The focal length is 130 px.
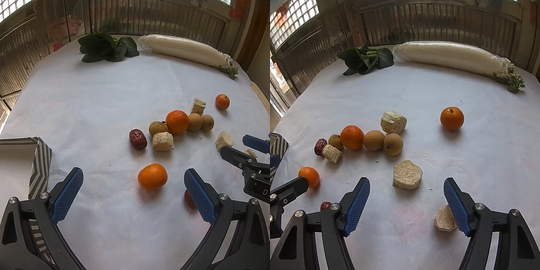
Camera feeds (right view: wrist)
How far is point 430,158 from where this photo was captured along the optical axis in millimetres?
157

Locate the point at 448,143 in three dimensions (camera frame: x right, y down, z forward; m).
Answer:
(0.057, 0.010, 0.166)

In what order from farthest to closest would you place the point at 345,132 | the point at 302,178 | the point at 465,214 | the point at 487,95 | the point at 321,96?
the point at 321,96 → the point at 487,95 → the point at 345,132 → the point at 302,178 → the point at 465,214

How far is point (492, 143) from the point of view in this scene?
6.16 inches

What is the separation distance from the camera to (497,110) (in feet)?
0.634

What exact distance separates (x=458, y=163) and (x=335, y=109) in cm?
24.8

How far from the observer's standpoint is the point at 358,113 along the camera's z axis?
0.223 metres

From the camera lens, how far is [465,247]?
0.088 m

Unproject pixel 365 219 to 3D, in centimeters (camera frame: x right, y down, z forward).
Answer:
(-4.3, 9.2, 11.9)

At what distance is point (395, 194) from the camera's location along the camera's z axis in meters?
0.134

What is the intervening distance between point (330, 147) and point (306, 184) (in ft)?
0.200

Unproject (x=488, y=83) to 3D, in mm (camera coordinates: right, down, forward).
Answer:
(190, -122, 245)

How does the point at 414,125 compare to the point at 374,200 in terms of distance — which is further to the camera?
the point at 414,125

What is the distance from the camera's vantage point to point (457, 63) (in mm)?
267

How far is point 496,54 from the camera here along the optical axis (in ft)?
1.178

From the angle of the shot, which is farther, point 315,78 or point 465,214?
point 315,78

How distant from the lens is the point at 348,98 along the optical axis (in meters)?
0.261

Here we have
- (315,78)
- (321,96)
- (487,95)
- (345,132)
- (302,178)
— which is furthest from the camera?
(315,78)

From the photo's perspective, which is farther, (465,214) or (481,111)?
(481,111)

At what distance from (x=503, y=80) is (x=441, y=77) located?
16.1cm

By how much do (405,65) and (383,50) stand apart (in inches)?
3.54

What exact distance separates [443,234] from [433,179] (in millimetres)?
63

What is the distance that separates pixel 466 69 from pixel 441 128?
20.3cm
